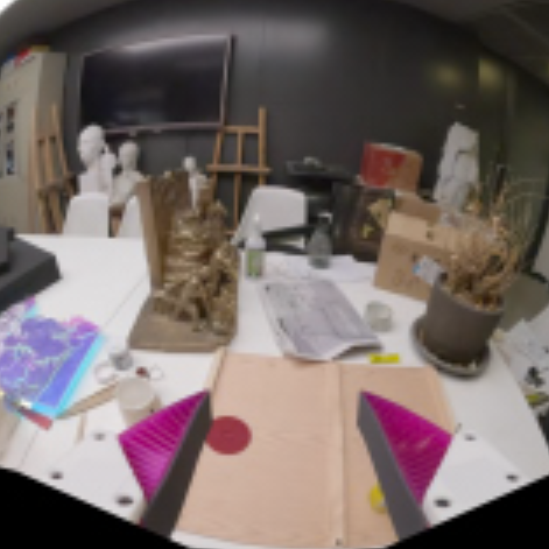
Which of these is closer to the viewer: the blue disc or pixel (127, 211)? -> Blue disc not found
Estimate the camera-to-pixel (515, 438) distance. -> 475 mm
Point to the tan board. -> (274, 470)
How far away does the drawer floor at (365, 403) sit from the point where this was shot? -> Not in this picture
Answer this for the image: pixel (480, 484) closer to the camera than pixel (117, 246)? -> Yep
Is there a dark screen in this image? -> Yep
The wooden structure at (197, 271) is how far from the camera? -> 742 mm
